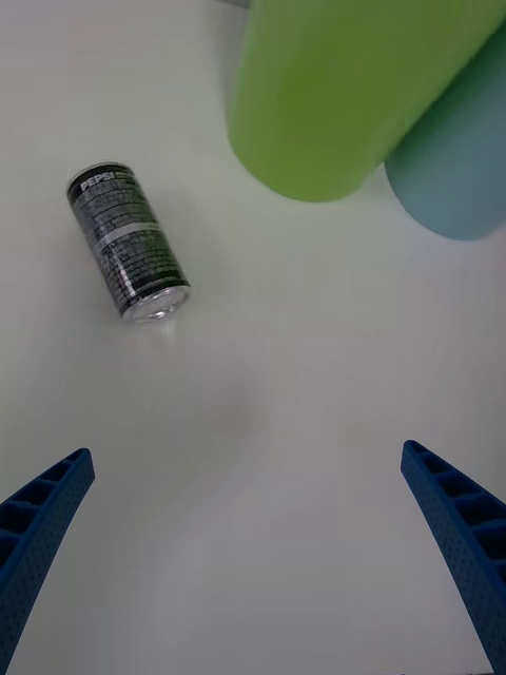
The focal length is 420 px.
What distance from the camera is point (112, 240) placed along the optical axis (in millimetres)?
270

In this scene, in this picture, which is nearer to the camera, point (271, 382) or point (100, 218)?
point (100, 218)

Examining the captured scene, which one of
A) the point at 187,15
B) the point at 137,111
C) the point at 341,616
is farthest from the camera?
the point at 187,15

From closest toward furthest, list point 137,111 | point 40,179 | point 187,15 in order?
point 40,179, point 137,111, point 187,15

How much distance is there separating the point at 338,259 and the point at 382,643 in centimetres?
29.0

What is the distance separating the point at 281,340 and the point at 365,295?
0.310 feet

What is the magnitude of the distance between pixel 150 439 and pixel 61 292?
0.123m

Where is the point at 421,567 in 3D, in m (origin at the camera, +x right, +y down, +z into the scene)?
(0.121, 0.162, 0.292)

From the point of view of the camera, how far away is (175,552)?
25.2 cm

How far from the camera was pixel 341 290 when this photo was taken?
0.361 metres

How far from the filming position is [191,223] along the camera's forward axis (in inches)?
13.61

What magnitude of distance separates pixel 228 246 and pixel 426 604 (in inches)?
11.97

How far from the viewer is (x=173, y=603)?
0.241m

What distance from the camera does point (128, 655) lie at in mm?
225

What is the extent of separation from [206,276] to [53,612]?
0.236m

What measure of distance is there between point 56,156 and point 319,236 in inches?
9.16

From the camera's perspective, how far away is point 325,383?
322 millimetres

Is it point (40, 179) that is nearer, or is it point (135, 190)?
point (135, 190)

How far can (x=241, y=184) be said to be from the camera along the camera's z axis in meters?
0.376

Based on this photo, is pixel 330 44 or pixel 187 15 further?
pixel 187 15

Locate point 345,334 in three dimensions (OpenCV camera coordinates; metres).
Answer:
(0.078, -0.004, 0.344)

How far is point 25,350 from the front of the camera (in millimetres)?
272

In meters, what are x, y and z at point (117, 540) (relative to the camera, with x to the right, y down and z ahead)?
(-0.080, 0.119, 0.245)
